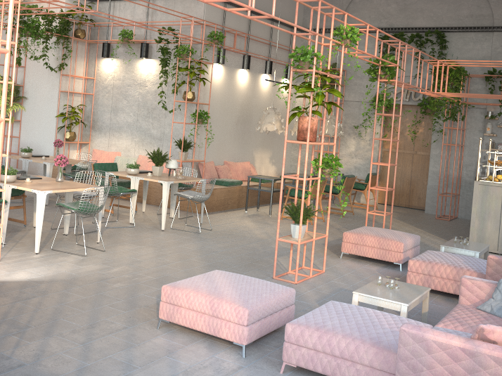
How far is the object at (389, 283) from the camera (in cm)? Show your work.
Opposite edges: (377, 281), (399, 285)
Actual size ≈ 22.1 cm
Size in pixels = √((399 − 377)² + (285 − 281)²) = 22 px
Focal length ≈ 620 px
Depth = focal length × actual size / size in pixels = 620 × 22.1 / 22 = 622.8 cm
